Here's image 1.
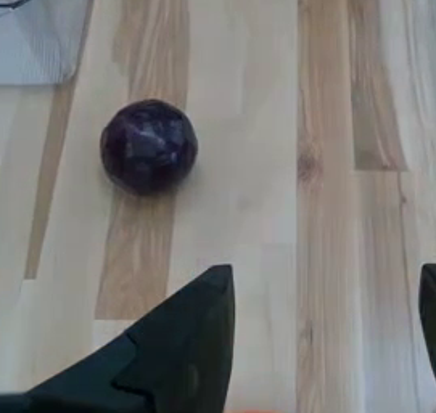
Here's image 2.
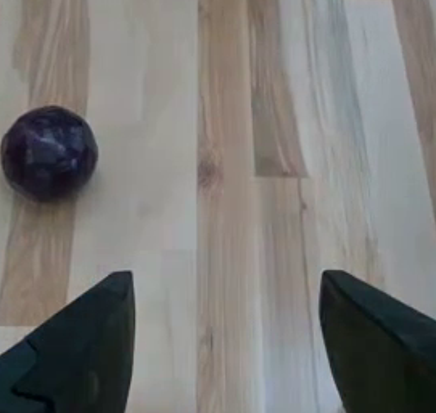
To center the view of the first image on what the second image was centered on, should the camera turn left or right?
right
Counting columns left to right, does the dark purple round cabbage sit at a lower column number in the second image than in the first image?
yes
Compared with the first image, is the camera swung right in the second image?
yes
